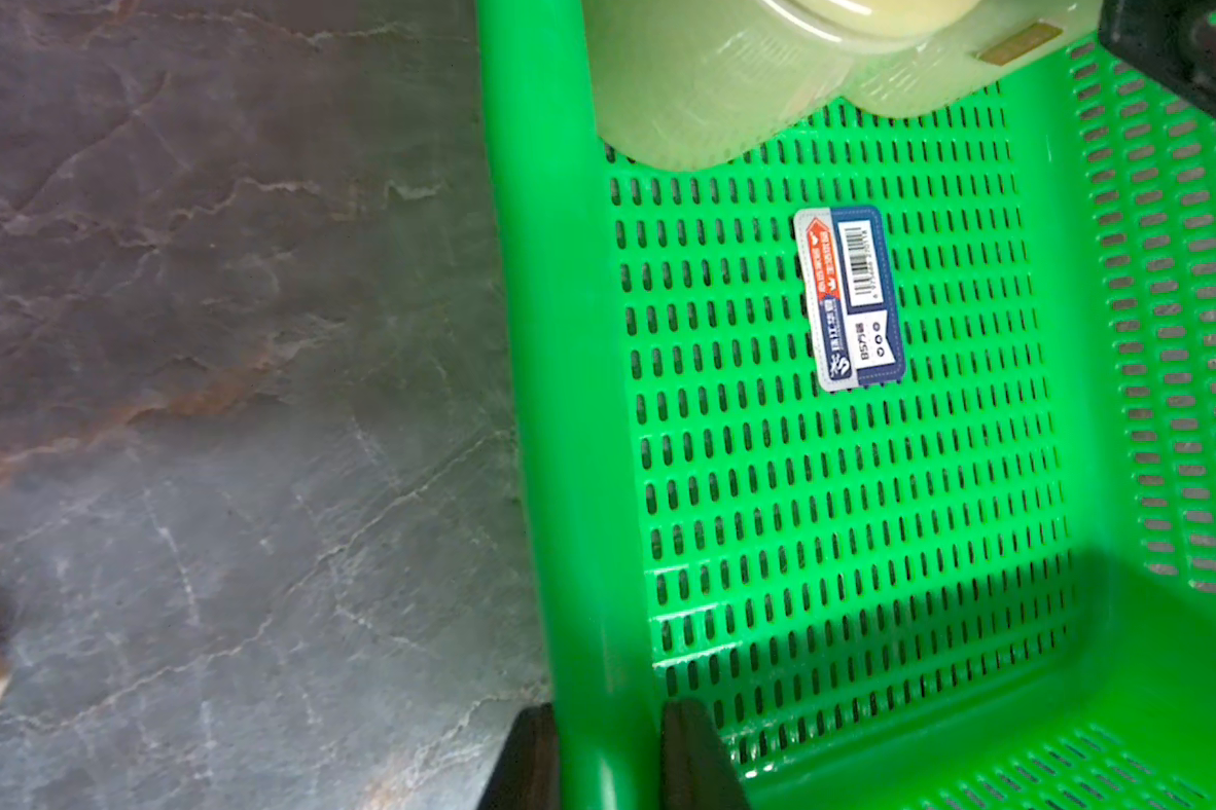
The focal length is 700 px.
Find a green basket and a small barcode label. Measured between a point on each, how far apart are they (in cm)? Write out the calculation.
Green basket: at (1109, 620), depth ~ 25.2 cm
Small barcode label: at (856, 234), depth ~ 23.3 cm
Difference in the image plane ~ 16.2 cm
Depth difference = 25.2 - 23.3 = 1.9 cm
Straight-line distance = sqrt(difference in the image plane**2 + depth difference**2) = sqrt(16.2**2 + 1.9**2) = 16.3 cm
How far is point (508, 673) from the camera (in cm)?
18.2
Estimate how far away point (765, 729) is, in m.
0.201
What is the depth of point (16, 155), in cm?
15.6
